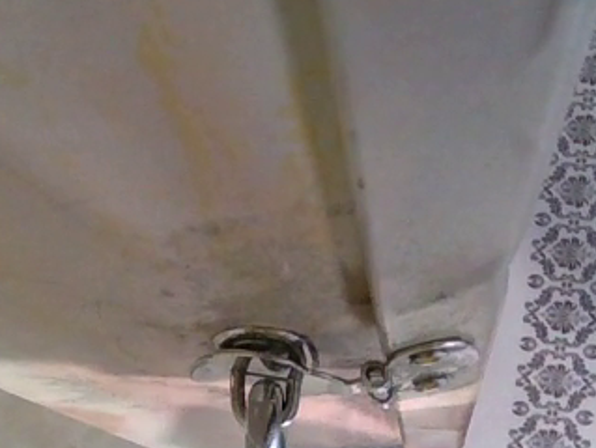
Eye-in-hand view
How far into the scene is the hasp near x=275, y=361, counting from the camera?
9.1 cm

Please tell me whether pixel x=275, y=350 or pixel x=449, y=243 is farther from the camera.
Pixel x=275, y=350

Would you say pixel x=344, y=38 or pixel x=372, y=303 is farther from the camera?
Pixel x=372, y=303

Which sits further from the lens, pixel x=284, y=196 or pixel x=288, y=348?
Pixel x=288, y=348

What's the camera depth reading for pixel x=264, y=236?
6.8 cm

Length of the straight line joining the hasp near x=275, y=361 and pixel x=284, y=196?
3.5 cm

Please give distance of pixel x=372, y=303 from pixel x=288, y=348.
1.7 cm

